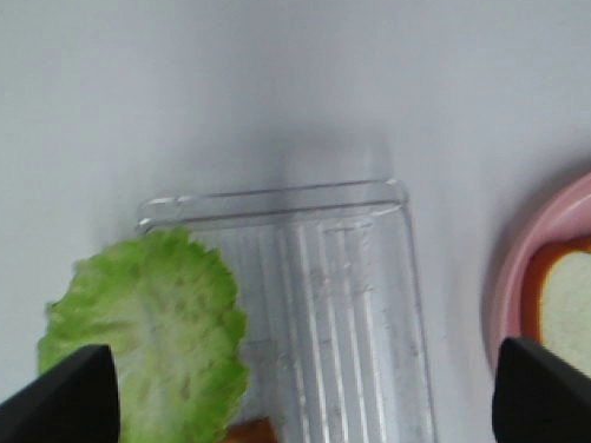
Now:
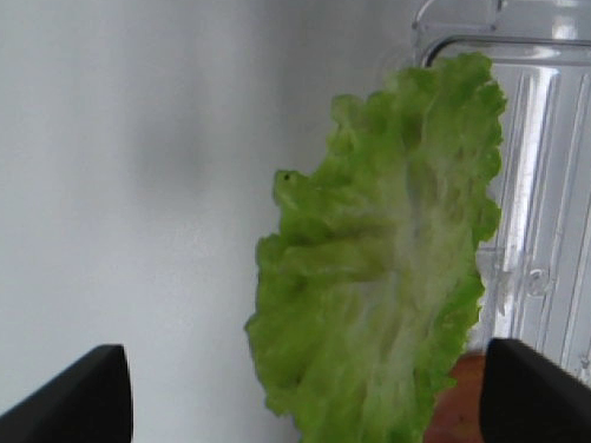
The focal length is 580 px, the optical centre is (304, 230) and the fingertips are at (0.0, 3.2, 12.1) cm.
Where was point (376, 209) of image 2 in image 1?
[118, 316]
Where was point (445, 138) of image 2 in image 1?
[164, 274]
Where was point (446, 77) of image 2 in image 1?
[151, 242]
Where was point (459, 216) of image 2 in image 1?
[193, 318]
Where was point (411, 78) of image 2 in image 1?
[127, 244]
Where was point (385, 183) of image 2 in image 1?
[123, 301]
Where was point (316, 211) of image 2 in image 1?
[74, 320]
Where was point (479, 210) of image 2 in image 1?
[219, 315]
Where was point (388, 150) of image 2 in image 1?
[121, 283]
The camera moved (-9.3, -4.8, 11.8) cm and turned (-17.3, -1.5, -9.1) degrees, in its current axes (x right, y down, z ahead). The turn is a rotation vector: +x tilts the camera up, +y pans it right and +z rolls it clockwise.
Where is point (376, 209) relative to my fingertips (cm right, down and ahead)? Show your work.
Same point in image 1: (118, 316)
Lens distortion: small
With the camera's turn undone = (118, 316) rotated by (17.3, 1.5, 9.1) degrees = (136, 111)
Shift in x = 136 - 376 = -240 px
Pixels from centre = 136 - 304 = -168 px
Depth = (focal length × move right - pixels from centre × move ahead) / shift = (580 × (-9.3) - (-168) × 11.8) / (-240) = (-5394 - (-1982.4)) / (-240) = -3411.6 / (-240) = 14.2 cm
Right of the camera = (x - centre x) × depth / focal length = (376 - 304) × 14.2 / 580 = 1.8 cm
Down from the camera = (y - centre y) × depth / focal length = (209 - 230) × 14.2 / 580 = -0.5 cm
From the fingertips = (right, down, depth) - fingertips = (1.8, -0.5, 14.2) - (0.0, 3.2, 12.1) = (1.8, -3.7, 2.1) cm
Between the fingers? no
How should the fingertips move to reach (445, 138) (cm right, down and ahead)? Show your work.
Same point in image 1: (164, 274)
Lens distortion: small
With the camera's turn undone = (164, 274) rotated by (17.3, 1.5, 9.1) degrees = (185, 75)
Shift in x = 185 - 445 = -260 px
Pixels from centre = 185 - 304 = -119 px
Depth = (focal length × move right - pixels from centre × move ahead) / shift = (580 × (-9.3) - (-119) × 11.8) / (-260) = (-5394 - (-1404.2)) / (-260) = -3989.8 / (-260) = 15.3 cm
Right of the camera = (x - centre x) × depth / focal length = (445 - 304) × 15.3 / 580 = 3.7 cm
Down from the camera = (y - centre y) × depth / focal length = (138 - 230) × 15.3 / 580 = -2.4 cm
From the fingertips = (right, down, depth) - fingertips = (3.7, -2.4, 15.3) - (0.0, 3.2, 12.1) = (3.7, -5.6, 3.2) cm
Between the fingers? no
